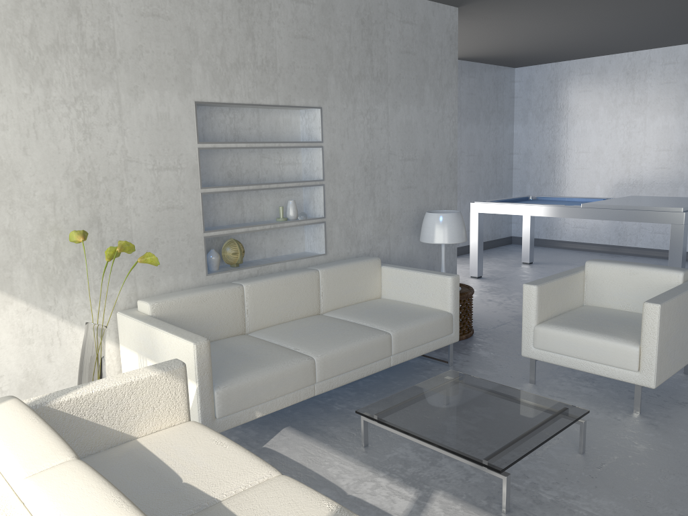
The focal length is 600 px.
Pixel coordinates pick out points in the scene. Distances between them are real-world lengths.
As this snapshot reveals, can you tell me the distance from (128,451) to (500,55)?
6.61 meters

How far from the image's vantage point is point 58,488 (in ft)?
4.27

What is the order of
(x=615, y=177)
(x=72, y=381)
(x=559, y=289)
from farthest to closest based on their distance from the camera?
(x=615, y=177) > (x=559, y=289) > (x=72, y=381)

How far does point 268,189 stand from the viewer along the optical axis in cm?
396

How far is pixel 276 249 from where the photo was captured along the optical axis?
406cm

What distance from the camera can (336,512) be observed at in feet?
5.45

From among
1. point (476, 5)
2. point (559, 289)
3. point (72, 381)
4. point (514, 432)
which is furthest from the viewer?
point (476, 5)

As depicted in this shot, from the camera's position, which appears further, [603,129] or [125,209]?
[603,129]

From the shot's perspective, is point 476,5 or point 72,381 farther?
point 476,5

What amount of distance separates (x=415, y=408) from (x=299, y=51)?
2316 mm

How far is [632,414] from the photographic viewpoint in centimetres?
306

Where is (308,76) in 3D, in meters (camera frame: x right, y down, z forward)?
(-0.23, -1.17, 3.82)

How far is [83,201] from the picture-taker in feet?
9.66

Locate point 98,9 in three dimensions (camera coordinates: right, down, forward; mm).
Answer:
(-1194, -1207, 2896)

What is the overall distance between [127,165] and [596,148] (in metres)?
6.44

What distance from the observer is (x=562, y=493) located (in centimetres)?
238

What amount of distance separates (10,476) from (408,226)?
3.56m

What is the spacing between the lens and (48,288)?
113 inches

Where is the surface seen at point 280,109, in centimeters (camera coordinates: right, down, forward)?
(-42, -98, 396)

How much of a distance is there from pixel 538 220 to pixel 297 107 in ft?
18.3

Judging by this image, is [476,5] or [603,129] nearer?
[476,5]

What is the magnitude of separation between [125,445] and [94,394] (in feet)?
0.70

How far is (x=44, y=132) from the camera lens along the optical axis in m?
2.79
